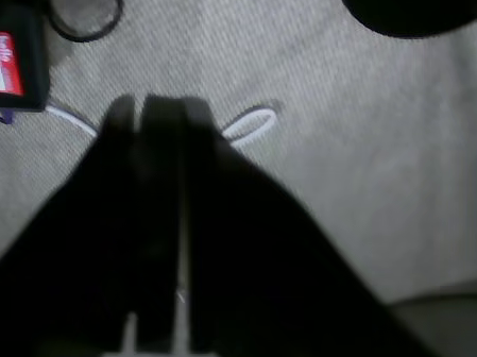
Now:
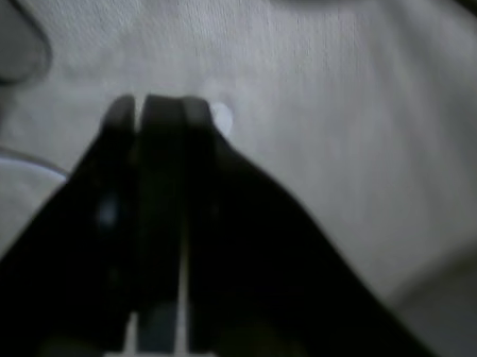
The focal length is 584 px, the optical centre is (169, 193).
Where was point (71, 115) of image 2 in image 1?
[123, 81]
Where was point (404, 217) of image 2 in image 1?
[393, 249]
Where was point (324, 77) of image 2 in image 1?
[370, 108]
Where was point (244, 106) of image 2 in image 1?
[289, 117]
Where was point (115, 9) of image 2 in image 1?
out of view
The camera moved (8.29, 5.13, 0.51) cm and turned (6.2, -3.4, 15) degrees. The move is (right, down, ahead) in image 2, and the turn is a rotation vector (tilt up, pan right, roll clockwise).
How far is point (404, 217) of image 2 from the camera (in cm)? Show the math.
In image 1: (393, 249)
Lens distortion: small
With the camera's turn undone = (393, 249) rotated by (-6.2, 3.4, -15) degrees = (452, 248)
Parallax in x = 452 − 404 = 48 px
Pixels from centre = 452 − 169 = 283 px
Depth = (focal length × move right − pixels from centre × move ahead) / parallax = (584 × 8.29 − 283 × 0.51) / 48 = (4841.36 − 144.33) / 48 = 4697.03 / 48 = 97.9 cm
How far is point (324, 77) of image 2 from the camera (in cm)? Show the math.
In image 1: (370, 108)
Lens distortion: small
With the camera's turn undone = (370, 108) rotated by (-6.2, 3.4, -15) degrees = (385, 116)
Parallax in x = 385 − 324 = 61 px
Pixels from centre = 385 − 169 = 216 px
Depth = (focal length × move right − pixels from centre × move ahead) / parallax = (584 × 8.29 − 216 × 0.51) / 61 = (4841.36 − 110.16) / 61 = 4731.2 / 61 = 77.6 cm
